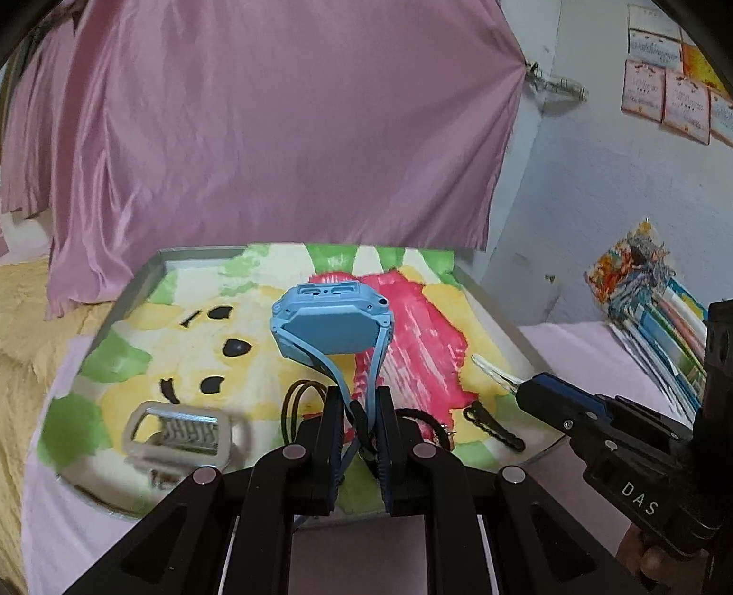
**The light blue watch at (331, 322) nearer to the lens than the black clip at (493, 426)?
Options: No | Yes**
Yes

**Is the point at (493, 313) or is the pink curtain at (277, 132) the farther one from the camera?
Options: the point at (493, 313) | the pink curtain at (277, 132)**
the pink curtain at (277, 132)

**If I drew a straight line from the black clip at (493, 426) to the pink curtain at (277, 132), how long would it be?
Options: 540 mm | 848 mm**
848 mm

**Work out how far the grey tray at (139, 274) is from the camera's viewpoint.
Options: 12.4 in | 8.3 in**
8.3 in

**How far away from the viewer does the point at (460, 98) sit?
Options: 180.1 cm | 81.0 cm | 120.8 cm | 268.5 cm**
81.0 cm

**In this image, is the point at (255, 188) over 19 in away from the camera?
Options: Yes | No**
Yes

